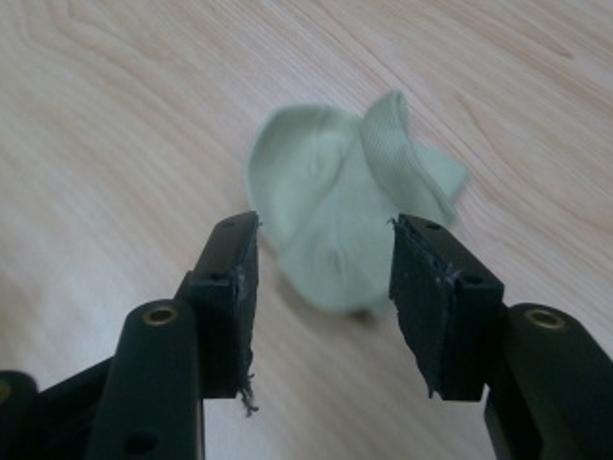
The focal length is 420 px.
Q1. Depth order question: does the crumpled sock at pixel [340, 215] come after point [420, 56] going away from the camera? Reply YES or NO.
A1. NO.

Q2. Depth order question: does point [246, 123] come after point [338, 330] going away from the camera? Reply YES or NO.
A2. YES.

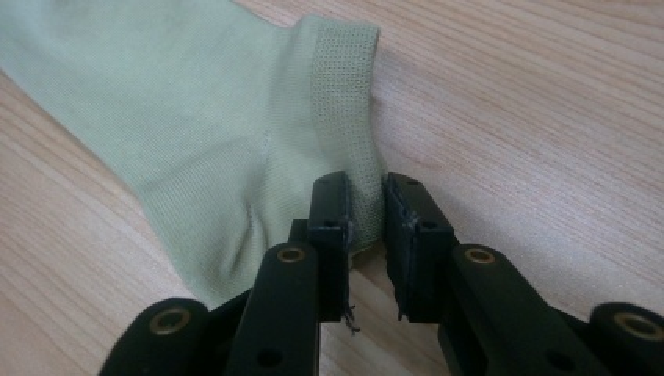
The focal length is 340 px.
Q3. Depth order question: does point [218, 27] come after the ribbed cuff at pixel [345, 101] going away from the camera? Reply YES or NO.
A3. YES.

